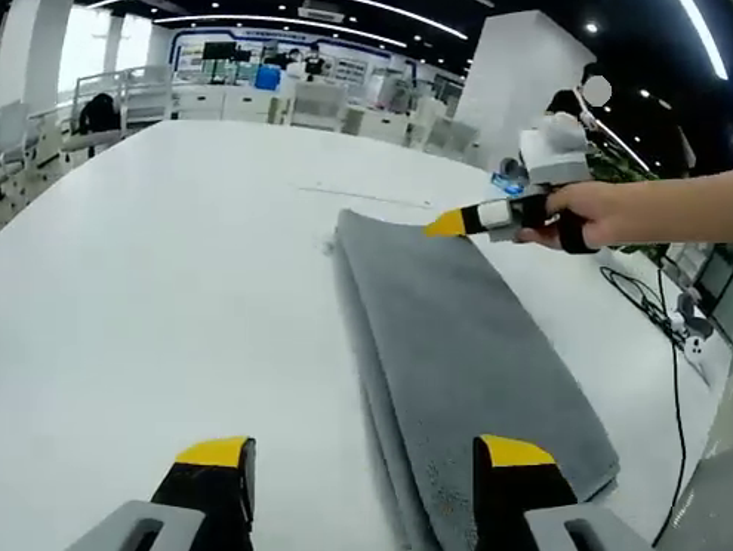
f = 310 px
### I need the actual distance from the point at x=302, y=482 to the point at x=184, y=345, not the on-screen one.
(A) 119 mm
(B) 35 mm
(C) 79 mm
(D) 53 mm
A

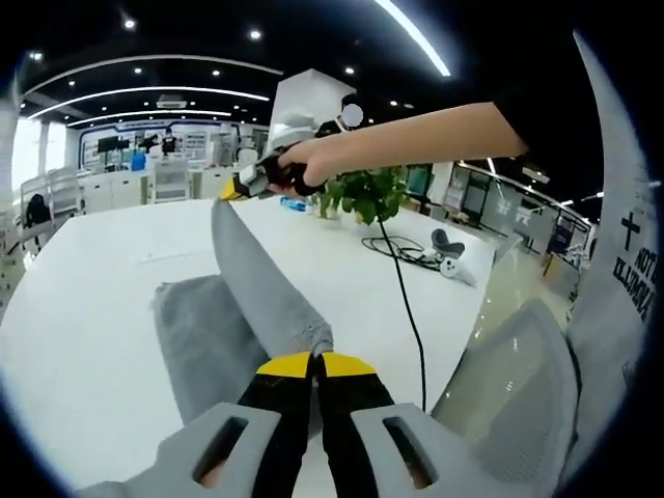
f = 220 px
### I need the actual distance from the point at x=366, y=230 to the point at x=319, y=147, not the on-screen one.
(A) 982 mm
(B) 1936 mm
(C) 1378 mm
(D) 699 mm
D

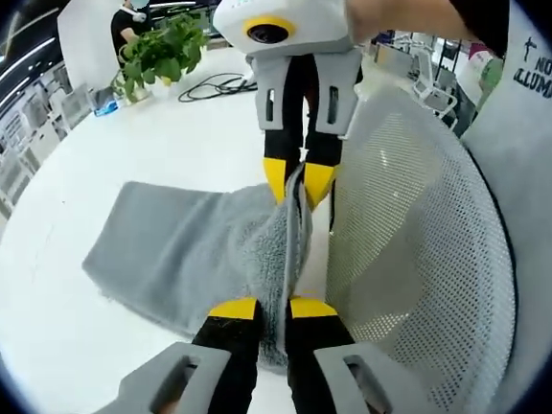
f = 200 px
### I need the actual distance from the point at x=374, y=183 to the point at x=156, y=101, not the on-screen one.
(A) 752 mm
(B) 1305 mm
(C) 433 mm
A

